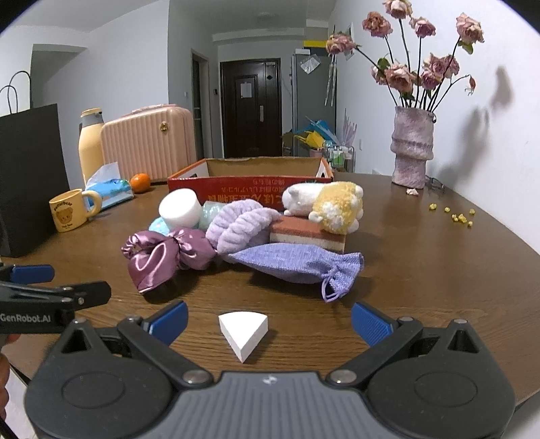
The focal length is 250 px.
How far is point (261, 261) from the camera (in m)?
0.264
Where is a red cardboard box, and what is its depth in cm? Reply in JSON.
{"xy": [250, 189], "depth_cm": 46.3}
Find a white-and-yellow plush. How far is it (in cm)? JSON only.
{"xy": [327, 203], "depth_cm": 28.8}
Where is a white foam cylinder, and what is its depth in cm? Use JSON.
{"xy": [180, 208], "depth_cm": 32.8}
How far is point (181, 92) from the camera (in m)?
2.725
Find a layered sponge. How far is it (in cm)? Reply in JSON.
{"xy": [307, 233], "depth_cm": 31.6}
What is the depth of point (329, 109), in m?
2.801
